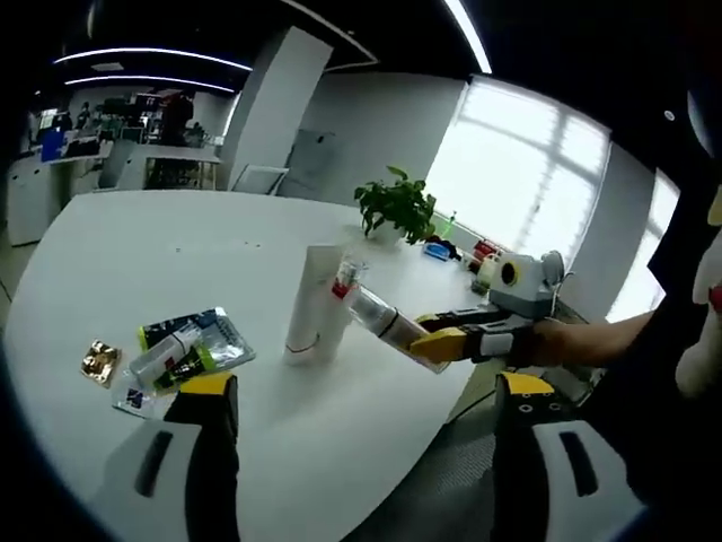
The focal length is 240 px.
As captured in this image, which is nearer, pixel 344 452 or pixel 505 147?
pixel 344 452

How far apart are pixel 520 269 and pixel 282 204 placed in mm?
1059

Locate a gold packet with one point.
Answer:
(98, 361)

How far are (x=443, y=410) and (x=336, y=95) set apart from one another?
3.958m

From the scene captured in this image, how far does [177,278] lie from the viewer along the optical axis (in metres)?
0.357

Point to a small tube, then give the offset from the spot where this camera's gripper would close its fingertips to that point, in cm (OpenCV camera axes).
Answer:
[182,344], offset (-23.2, 4.5, 10.2)

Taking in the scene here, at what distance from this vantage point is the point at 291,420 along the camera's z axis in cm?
23.9

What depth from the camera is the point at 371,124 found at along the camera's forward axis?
105.95 inches

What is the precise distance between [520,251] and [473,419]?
7.288 feet

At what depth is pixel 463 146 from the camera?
216.2cm

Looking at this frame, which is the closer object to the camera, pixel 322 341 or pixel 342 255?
pixel 342 255

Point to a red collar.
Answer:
(340, 289)

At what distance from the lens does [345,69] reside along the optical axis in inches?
110.38

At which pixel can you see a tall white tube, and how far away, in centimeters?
(309, 305), 27.8 centimeters

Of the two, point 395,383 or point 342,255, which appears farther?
point 395,383

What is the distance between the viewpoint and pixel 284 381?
0.289 meters

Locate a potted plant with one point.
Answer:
(395, 202)

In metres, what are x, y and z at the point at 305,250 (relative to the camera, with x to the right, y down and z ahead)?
(-0.183, -0.060, 0.701)

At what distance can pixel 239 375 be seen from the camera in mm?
264

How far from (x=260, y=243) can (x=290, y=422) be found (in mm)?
512

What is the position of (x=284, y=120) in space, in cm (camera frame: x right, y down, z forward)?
(-100.6, -185.7, 240.9)

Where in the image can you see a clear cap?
(378, 320)

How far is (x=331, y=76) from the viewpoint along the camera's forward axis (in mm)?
2964
